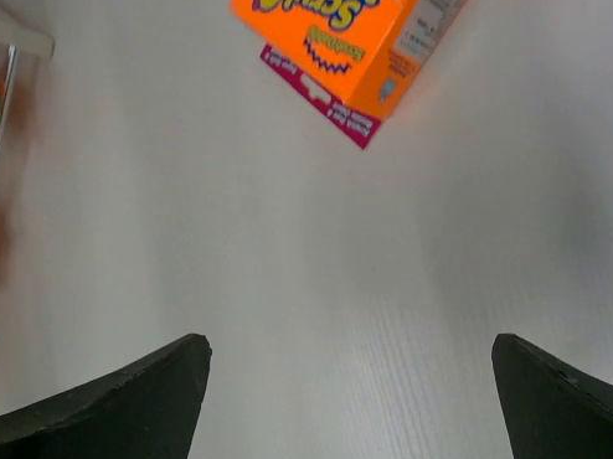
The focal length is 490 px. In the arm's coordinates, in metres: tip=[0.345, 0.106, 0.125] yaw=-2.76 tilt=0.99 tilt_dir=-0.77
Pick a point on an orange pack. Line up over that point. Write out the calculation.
Orange pack: at (356, 32)
Where the gripper would land: (468, 319)
Error right in the picture ~ -0.035 m
Error up in the picture ~ 0.130 m
Picture right, in the arm's axes = (cos(yaw), sin(yaw)) = (cos(-2.76), sin(-2.76)) = (-0.928, -0.372)
Picture up, in the arm's axes = (-sin(yaw), cos(yaw)) = (0.372, -0.928)
Move = error right * picture right + error up * picture up = -0.035 * (-0.928, -0.372) + 0.130 * (0.372, -0.928) = (0.081, -0.108) m
Goal = tip + move = (0.345, 0.106) + (0.081, -0.108) = (0.426, -0.002) m
Length of the move = sqrt(0.081**2 + (-0.108)**2) = 0.135 m
Lined up before the move (within 0.02 m)? 0.135 >= 0.02, so no
